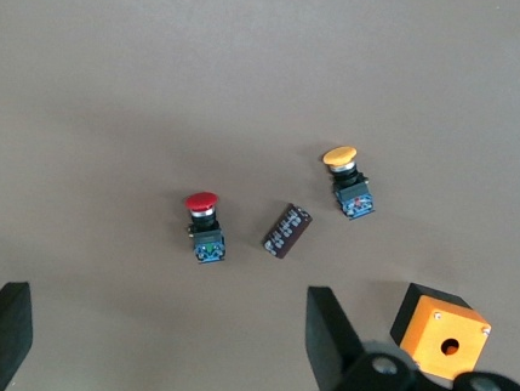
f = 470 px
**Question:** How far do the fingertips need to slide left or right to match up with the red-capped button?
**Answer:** 0.9 centimeters right

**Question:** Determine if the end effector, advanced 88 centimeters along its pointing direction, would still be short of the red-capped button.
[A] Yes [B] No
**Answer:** B

